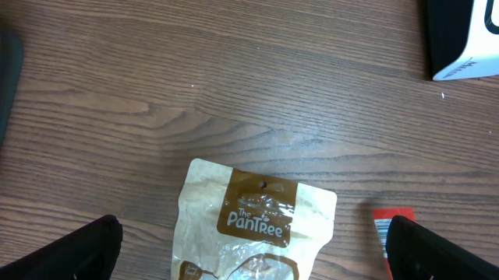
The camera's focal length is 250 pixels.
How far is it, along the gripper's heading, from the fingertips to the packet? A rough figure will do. ~4in
